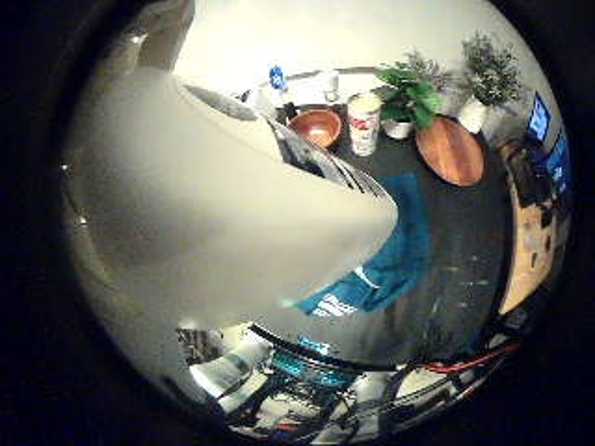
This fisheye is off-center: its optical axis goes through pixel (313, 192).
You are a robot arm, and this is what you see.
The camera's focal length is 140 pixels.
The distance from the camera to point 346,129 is 19.1 in.
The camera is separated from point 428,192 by 12.8 in.
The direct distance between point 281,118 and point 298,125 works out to 8.7 in.
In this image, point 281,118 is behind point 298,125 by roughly 6.1 in.
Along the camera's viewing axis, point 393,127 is 14.3 in out.
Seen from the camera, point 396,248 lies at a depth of 11.2 in.
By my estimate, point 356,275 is 9.8 in from the camera.
